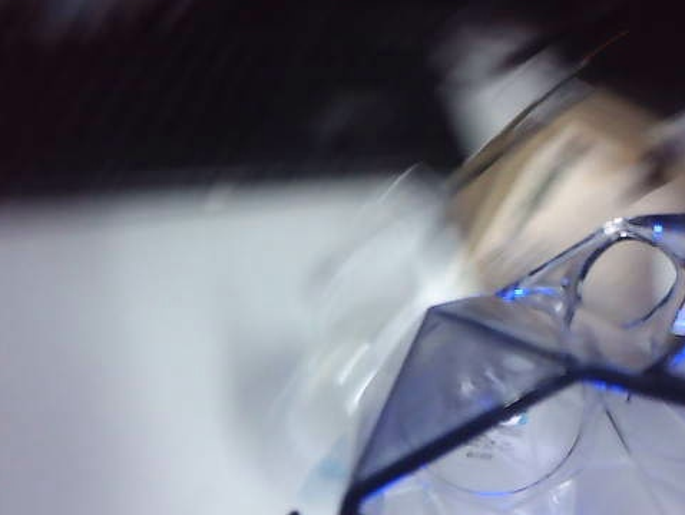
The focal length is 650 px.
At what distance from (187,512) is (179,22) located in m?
0.360

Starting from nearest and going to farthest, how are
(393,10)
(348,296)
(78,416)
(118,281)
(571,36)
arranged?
(78,416), (118,281), (348,296), (393,10), (571,36)

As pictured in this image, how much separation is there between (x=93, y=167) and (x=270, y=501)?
0.242 meters

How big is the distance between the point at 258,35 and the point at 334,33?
7.2 centimetres

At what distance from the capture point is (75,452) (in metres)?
0.377

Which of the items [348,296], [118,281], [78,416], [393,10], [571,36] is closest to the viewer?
[78,416]

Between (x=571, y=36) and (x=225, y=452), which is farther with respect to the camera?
(x=571, y=36)

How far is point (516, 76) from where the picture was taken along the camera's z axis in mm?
728

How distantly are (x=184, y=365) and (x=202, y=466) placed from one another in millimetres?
66

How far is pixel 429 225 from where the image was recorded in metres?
0.538

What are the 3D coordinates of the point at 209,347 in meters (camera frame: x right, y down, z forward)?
(-0.087, 0.060, 0.436)

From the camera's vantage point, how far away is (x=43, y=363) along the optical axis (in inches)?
15.70

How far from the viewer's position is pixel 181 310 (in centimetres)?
44.4

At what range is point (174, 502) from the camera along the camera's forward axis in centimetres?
37.8

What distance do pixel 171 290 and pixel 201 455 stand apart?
114 millimetres

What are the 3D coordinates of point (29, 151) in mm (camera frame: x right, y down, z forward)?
(-199, -68, 434)

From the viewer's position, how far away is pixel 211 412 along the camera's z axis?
0.412 metres

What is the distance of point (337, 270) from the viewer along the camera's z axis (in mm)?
502

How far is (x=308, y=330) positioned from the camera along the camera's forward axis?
46.5cm

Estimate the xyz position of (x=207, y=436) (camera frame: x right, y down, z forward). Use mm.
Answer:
(-82, 109, 403)

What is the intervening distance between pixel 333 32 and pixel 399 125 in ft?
0.341

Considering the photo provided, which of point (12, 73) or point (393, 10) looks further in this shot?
point (393, 10)

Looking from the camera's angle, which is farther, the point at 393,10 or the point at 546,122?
the point at 393,10
